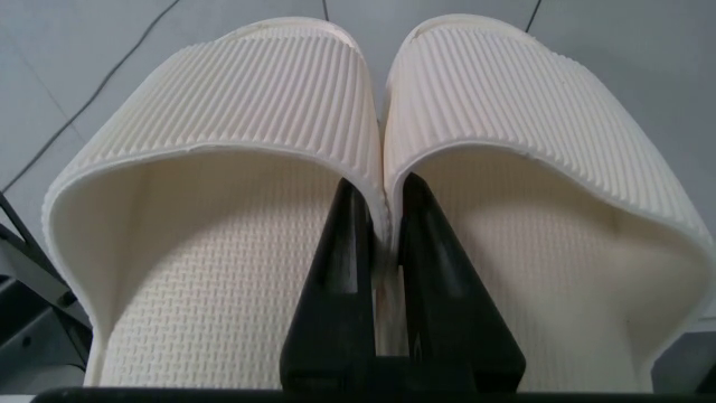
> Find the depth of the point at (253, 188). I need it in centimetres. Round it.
16 centimetres from the camera.
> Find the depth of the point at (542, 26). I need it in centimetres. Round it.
30 centimetres from the camera.
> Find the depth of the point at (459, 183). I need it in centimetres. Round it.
14 centimetres from the camera.
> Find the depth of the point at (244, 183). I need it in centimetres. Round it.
16 centimetres from the camera.
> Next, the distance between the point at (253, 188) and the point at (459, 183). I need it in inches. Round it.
Roughly 3 inches.
